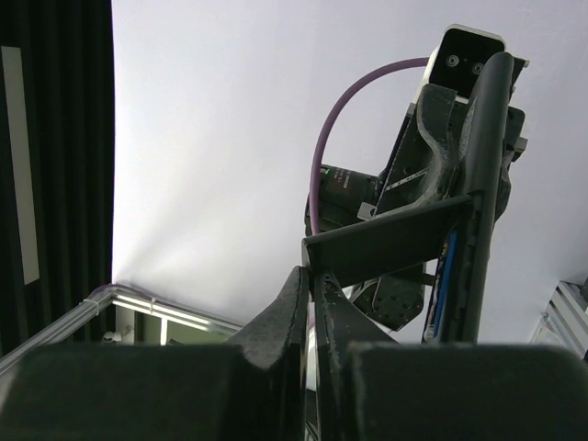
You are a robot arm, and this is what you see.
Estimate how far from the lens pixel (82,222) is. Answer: About 236.7 centimetres
